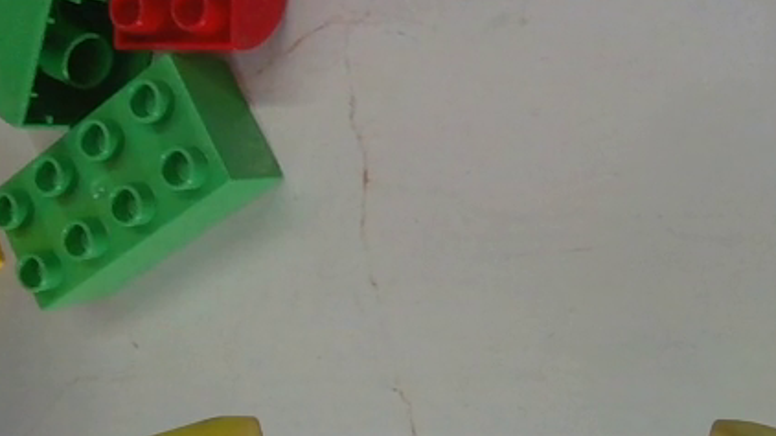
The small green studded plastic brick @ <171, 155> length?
My estimate is 6.5cm.

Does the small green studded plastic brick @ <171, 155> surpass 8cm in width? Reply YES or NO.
NO.

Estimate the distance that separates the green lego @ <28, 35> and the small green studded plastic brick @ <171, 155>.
Best guess: 3.8cm.

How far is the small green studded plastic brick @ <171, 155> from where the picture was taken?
I'd estimate 14.8cm.

